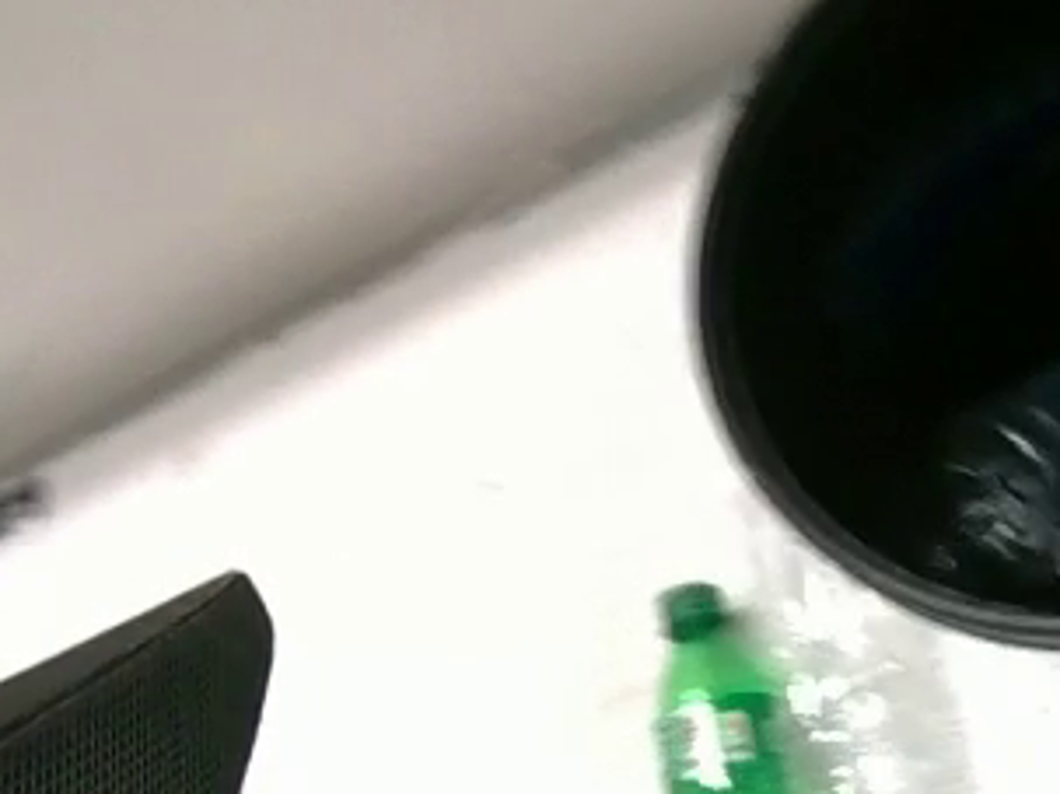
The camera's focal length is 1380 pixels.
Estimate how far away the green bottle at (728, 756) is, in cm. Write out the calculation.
Physical span ≈ 5.4 cm
Opposite edges: (662, 772), (778, 745)
Apparent span = sqrt((778 - 662)^2 + (772 - 745)^2) = 119 px
Depth = focal length * physical span / apparent span = 1380 * 5.4 / 119 = 62.6 cm
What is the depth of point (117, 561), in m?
0.923
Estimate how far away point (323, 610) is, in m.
0.818
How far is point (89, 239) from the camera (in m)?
0.815
